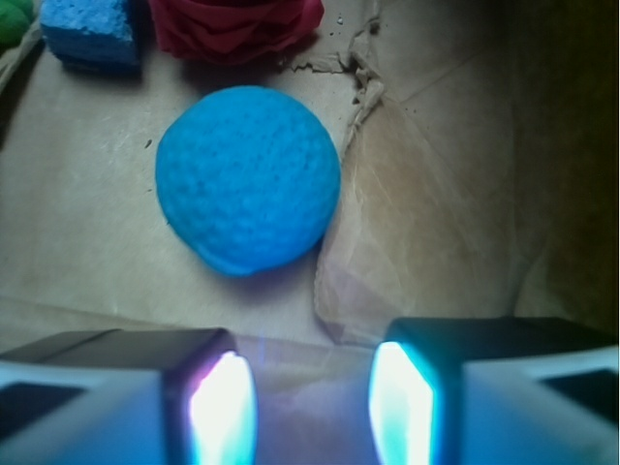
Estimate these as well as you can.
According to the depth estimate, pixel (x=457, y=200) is 94 millimetres from the camera.
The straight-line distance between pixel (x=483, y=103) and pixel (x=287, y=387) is 105 millimetres.
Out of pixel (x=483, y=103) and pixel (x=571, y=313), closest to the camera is pixel (x=571, y=313).
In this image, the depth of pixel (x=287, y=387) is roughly 80 millimetres.
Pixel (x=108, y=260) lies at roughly 85 millimetres from the camera.
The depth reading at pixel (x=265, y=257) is 63 millimetres.
